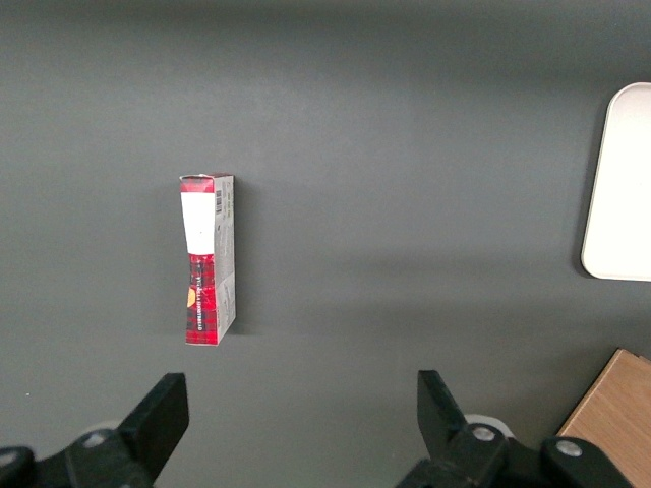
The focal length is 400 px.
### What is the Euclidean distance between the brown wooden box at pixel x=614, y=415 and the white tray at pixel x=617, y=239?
23.8 centimeters.

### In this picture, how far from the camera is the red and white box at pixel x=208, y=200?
42.5 centimeters.

